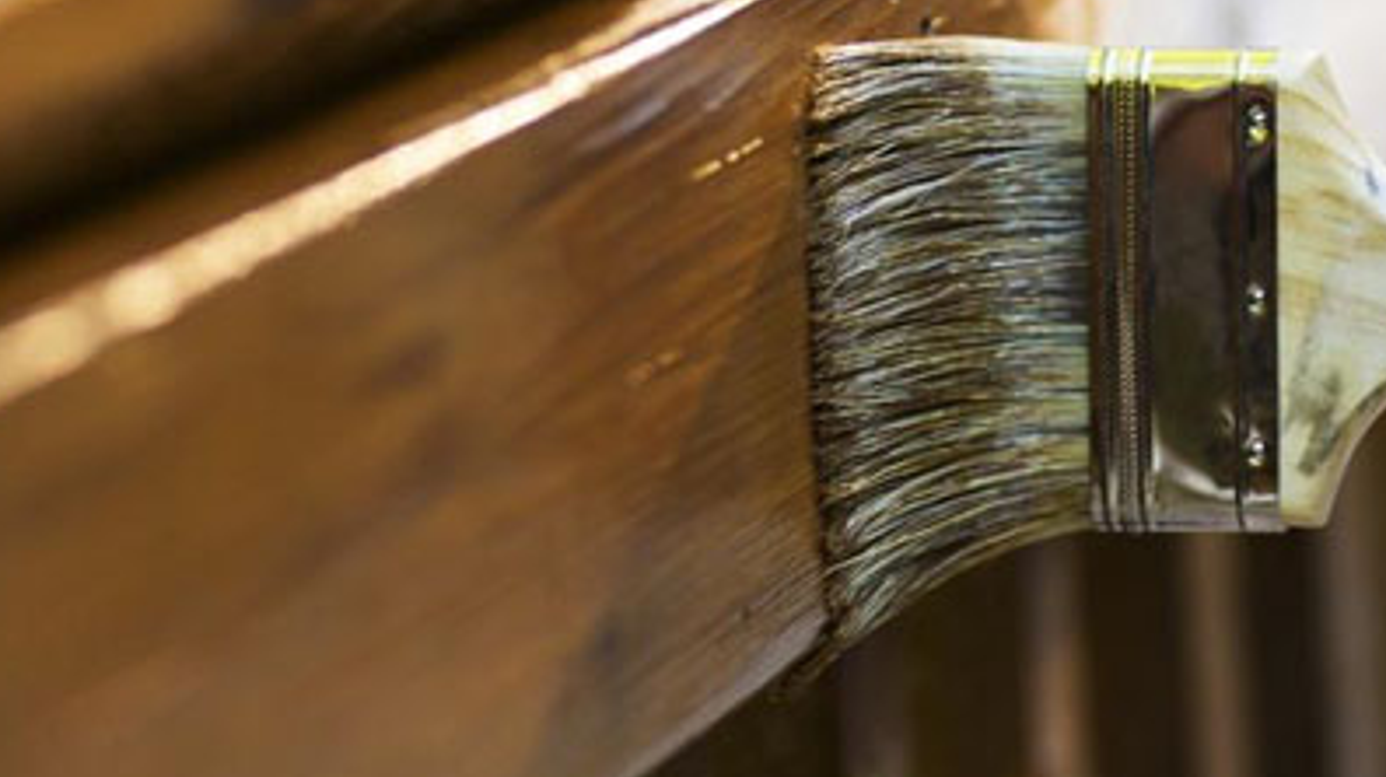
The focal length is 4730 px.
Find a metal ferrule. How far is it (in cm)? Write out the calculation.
Location: (1184, 288)
Endpoints: (1181, 54), (1184, 526)
Apparent size = sqrt((1184 - 1181)**2 + (526 - 54)**2) = 472 px
Physical size ~ 7.6 cm
Distance = focal length * physical size / apparent size = 4730 * 7.6 / 472 = 76.2 cm
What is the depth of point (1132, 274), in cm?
75.3
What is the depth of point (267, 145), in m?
0.63
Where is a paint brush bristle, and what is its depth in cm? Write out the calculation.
Location: (943, 309)
Endpoints: (936, 582), (957, 43)
Apparent size = sqrt((957 - 936)**2 + (582 - 43)**2) = 539 px
Physical size ~ 8.5 cm
Distance = focal length * physical size / apparent size = 4730 * 8.5 / 539 = 74.6 cm
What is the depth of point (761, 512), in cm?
72.9
